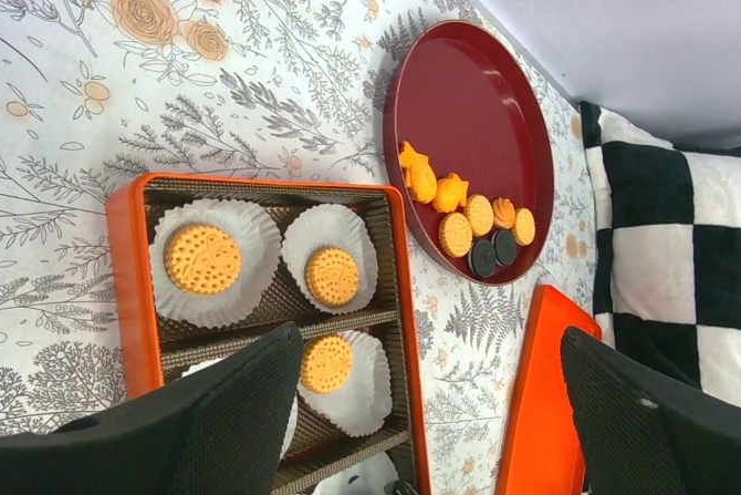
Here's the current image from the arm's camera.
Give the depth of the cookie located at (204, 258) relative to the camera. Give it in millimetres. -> 316 millimetres.
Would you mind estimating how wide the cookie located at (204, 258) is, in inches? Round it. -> 2 inches.
